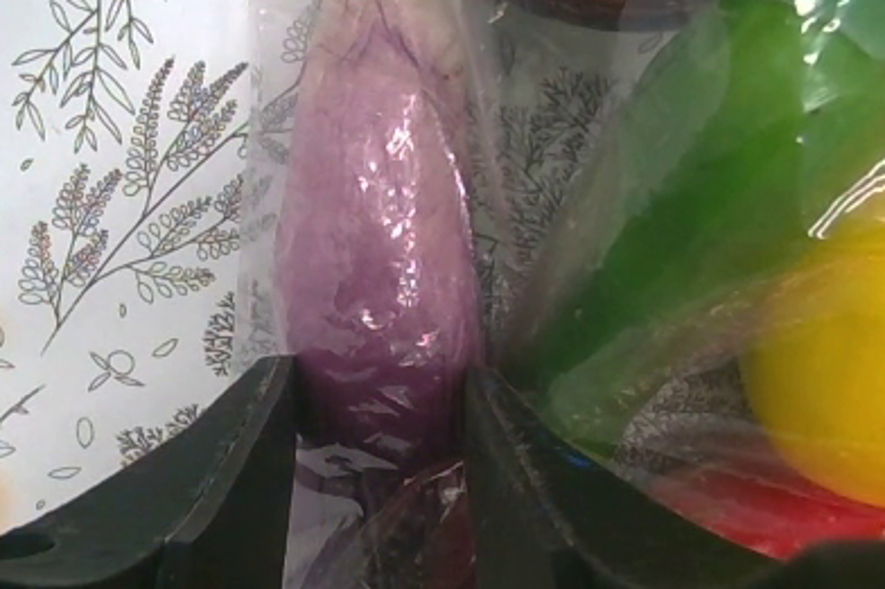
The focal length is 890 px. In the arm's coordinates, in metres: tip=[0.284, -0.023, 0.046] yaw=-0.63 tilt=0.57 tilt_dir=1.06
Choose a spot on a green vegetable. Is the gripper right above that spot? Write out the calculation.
Green vegetable: pixel (793, 86)
Spot straight below the gripper: (378, 383)
Offset right in the picture ≈ 0.051 m
Offset up in the picture ≈ 0.053 m
Picture right, in the arm's axes = (cos(yaw), sin(yaw)) = (cos(-0.63), sin(-0.63)) = (0.808, -0.589)
Picture up, in the arm's axes = (-sin(yaw), cos(yaw)) = (0.589, 0.808)
Move = offset right × picture right + offset up × picture up = 0.051 × (0.808, -0.589) + 0.053 × (0.589, 0.808) = (0.072, 0.013) m
Goal = tip + move = (0.284, -0.023) + (0.072, 0.013) = (0.356, -0.010) m
Distance to move = √(0.072² + 0.013²) = 0.073 m
Lined up (within 0.02 m)? 0.073 ≥ 0.02, so no
